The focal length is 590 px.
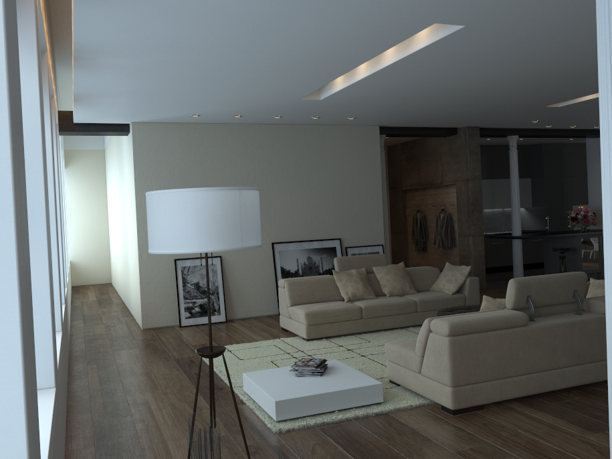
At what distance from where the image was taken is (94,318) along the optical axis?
9804 millimetres

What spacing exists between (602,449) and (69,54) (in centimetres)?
790

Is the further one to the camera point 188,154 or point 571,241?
point 571,241

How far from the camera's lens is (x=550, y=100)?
27.3 ft

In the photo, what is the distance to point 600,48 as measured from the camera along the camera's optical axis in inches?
98.5

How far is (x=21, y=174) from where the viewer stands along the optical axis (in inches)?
67.7

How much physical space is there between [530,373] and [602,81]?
2.84 meters

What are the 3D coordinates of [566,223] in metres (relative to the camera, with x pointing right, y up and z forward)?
(6.33, 0.16, 14.41)

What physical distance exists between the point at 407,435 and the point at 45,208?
274 cm

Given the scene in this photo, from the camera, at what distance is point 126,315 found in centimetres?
1001

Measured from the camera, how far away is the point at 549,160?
14.2m

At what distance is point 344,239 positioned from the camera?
975 centimetres

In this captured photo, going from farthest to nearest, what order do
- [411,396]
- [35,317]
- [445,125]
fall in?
[445,125] → [411,396] → [35,317]

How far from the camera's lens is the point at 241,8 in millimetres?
4102

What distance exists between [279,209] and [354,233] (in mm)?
1369

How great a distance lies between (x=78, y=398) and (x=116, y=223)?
309 inches

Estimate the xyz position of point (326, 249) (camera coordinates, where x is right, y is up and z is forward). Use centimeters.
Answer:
(32, -33, 958)

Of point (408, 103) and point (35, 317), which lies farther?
point (408, 103)

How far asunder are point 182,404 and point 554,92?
19.8 ft

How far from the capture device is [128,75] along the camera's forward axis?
582 cm

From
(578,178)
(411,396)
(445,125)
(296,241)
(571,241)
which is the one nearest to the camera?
(411,396)

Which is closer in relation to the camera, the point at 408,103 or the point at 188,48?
the point at 188,48

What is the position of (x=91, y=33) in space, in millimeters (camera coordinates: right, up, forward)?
(-1632, 1487, 4500)
